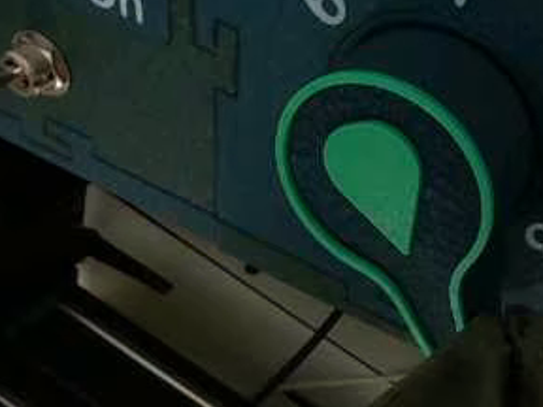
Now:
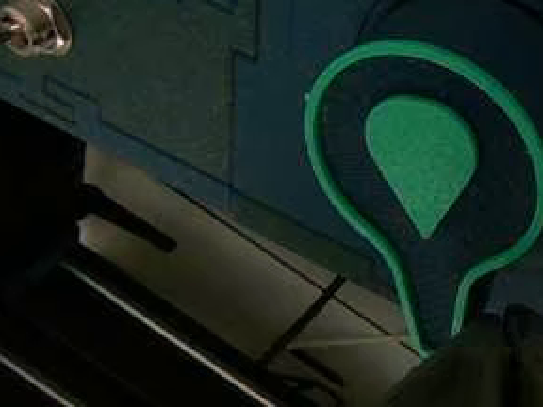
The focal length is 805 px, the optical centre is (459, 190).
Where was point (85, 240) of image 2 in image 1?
[83, 282]
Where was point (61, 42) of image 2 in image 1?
[59, 84]
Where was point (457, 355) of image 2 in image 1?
on the gripper
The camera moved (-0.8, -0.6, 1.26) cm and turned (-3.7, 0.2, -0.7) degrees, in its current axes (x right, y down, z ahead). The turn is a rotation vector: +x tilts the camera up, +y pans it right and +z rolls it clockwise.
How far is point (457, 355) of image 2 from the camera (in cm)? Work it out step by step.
Same point in image 1: it moves with the camera, so can't triangulate
Depth ≈ 11.3 cm
